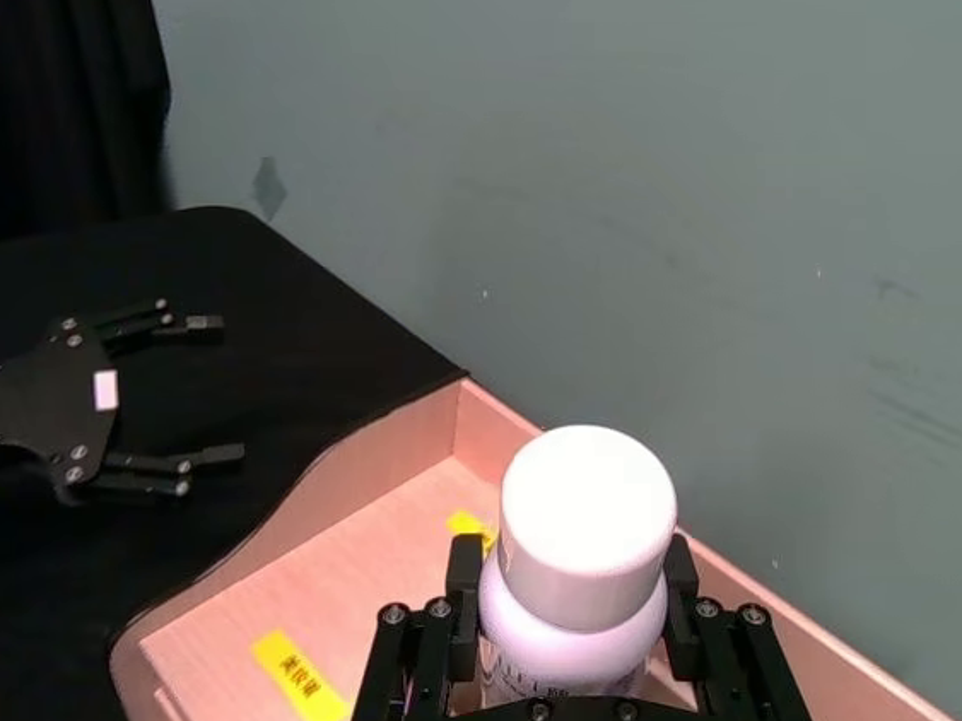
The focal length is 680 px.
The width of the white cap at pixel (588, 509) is 3 centimeters.
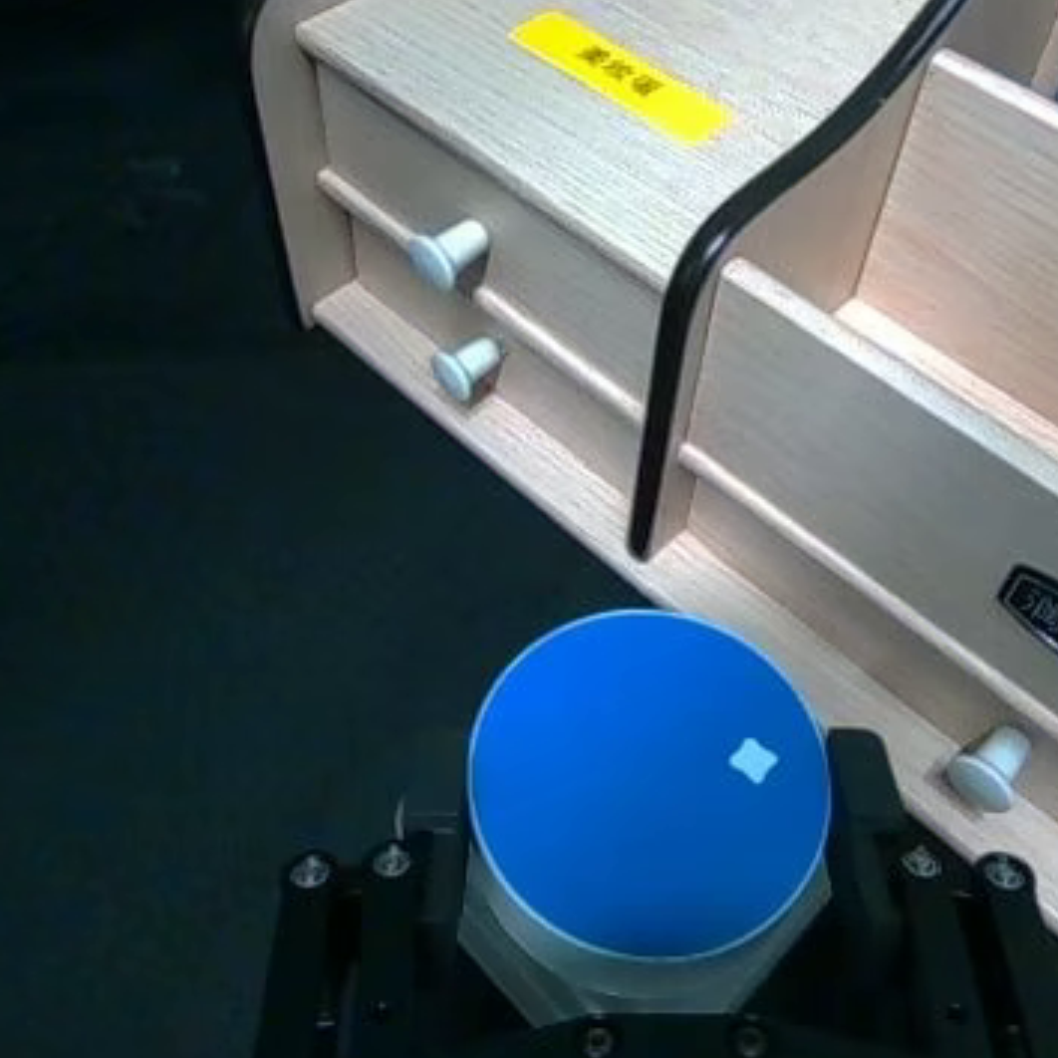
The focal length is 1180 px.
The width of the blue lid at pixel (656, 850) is 5 centimeters.
